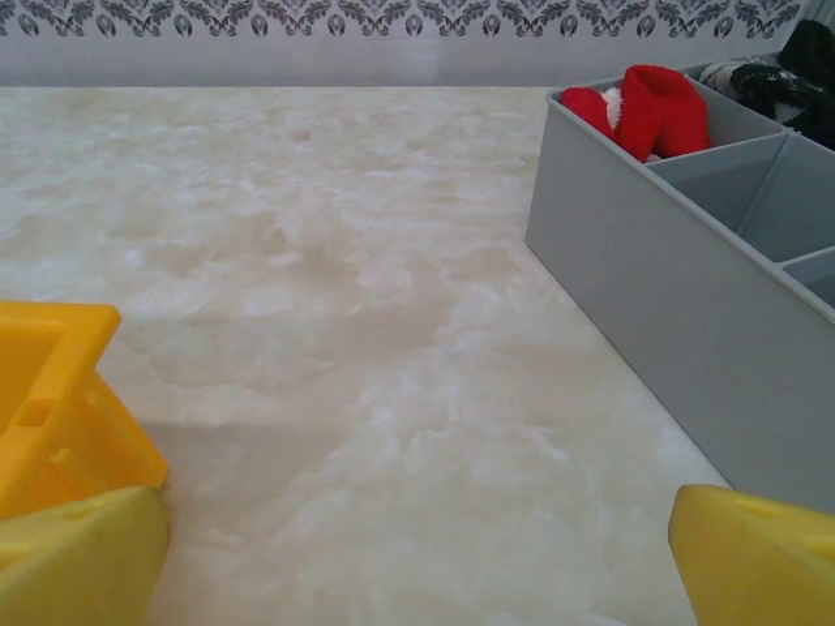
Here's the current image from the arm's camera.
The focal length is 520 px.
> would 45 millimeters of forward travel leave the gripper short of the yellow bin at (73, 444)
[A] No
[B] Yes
A
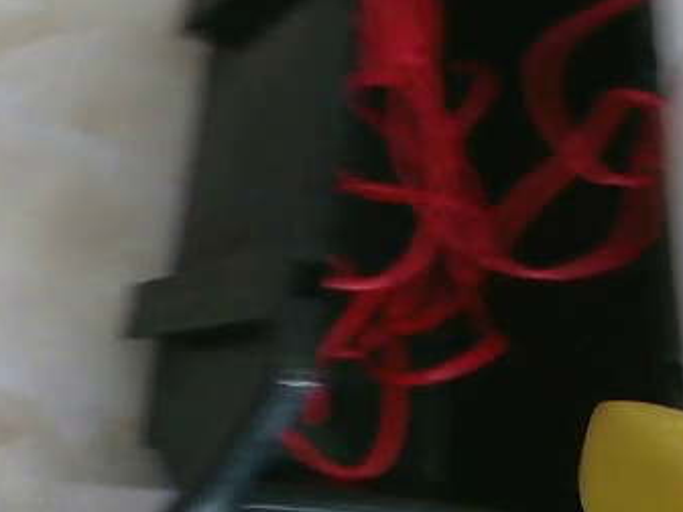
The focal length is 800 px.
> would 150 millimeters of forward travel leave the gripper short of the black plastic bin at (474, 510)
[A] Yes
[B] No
B
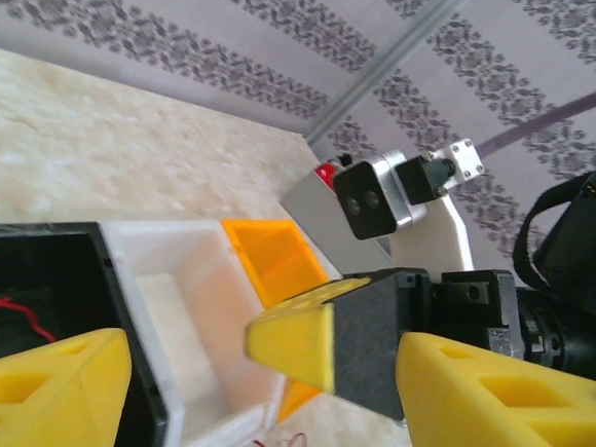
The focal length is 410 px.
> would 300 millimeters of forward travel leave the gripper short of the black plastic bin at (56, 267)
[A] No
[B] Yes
A
